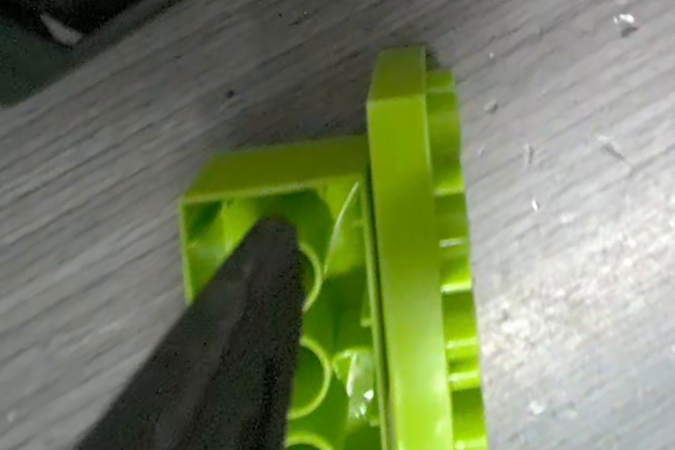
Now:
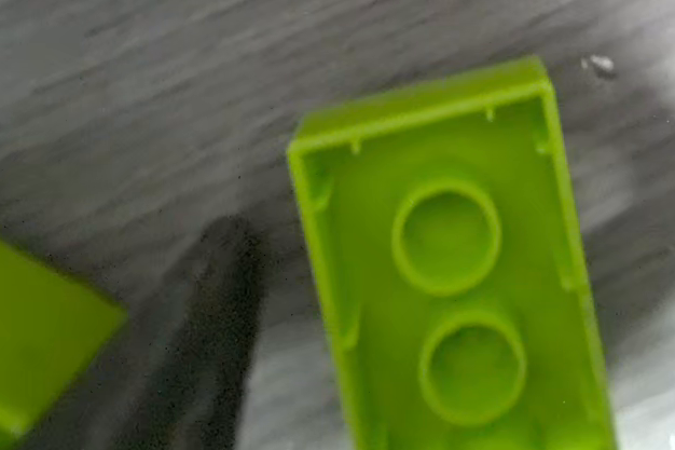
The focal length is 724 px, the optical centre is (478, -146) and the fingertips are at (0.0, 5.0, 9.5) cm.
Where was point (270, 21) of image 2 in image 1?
[408, 7]
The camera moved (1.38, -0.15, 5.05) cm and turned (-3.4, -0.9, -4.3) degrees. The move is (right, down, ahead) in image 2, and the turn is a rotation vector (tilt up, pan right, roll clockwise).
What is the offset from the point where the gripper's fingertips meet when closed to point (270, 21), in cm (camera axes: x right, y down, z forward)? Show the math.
Same point in image 1: (408, 7)
Lens distortion: small
With the camera's turn undone = (408, 7) rotated by (3.4, 0.9, 4.3) degrees = (411, -43)
Shift in x = 411 - 270 = 141 px
Pixels from centre = 411 - 478 = -67 px
Depth = (focal length · move right - pixels from centre · move ahead) / shift = (724 · 1.38 - (-67) · 5.05) / 141 = (999.12 - (-338.35)) / 141 = 1337.47 / 141 = 9.5 cm
Right of the camera ≈ -2.7 cm
Down from the camera ≈ 2.0 cm
Offset = (right, down, depth) - fingertips = (-2.7, 2.0, 9.5) - (0.0, 5.0, 9.5) = (-2.7, -3.0, 0.0) cm
Would closing now pinch that exact spot? no
